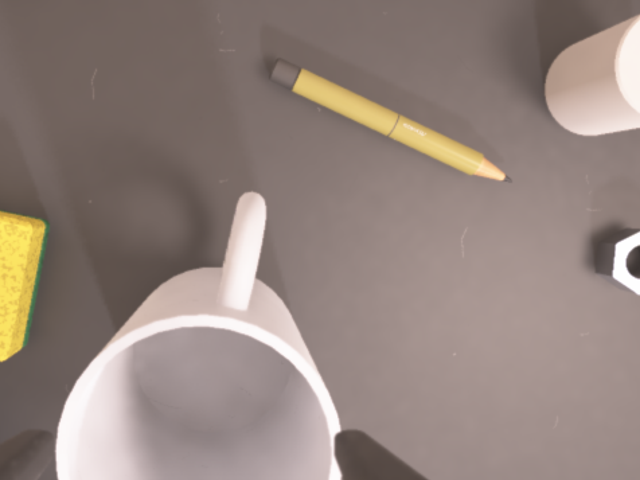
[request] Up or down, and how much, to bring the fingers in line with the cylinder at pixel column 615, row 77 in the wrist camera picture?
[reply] 10.5 cm up
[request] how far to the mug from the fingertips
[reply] Approx. 14.4 cm
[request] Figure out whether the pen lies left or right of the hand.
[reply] Right
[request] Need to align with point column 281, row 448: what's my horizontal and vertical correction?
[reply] 2.7 cm right, then 3.9 cm down
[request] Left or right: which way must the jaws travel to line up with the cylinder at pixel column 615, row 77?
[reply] Right
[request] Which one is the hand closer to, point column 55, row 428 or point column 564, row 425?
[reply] Point column 55, row 428
